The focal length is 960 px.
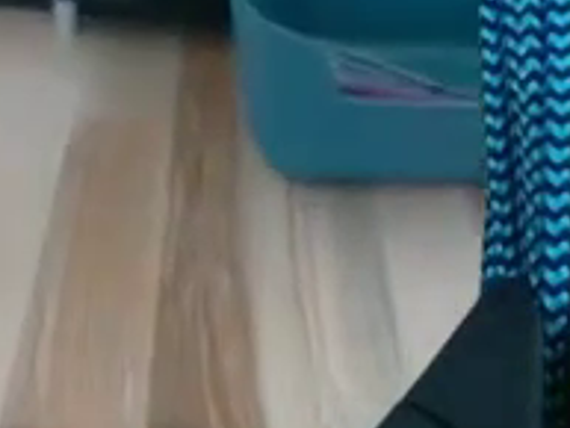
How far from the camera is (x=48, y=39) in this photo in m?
0.501

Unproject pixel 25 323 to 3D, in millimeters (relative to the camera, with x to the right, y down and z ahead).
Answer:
(-86, 37, 349)

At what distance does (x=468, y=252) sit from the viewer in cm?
39.6

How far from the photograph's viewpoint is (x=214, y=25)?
0.526m

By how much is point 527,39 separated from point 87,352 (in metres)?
0.268

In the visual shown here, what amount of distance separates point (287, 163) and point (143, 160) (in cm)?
6.2

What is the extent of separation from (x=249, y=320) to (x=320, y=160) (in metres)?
0.086

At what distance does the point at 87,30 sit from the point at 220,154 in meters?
0.123

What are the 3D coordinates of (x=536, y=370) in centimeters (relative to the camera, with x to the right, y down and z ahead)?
(2.1, 1.3, 8.0)

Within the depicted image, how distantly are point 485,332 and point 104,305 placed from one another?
0.923 ft

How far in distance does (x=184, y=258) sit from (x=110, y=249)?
2.7 centimetres

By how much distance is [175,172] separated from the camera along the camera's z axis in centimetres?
42.3

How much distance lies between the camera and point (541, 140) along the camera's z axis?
9.5 cm

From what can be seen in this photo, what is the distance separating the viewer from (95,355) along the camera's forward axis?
0.339m

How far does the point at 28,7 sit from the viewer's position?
0.523 m

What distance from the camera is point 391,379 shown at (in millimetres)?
337

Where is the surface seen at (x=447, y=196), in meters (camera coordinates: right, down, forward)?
(0.073, -0.008, 0.424)

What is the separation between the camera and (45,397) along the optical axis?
0.324 metres
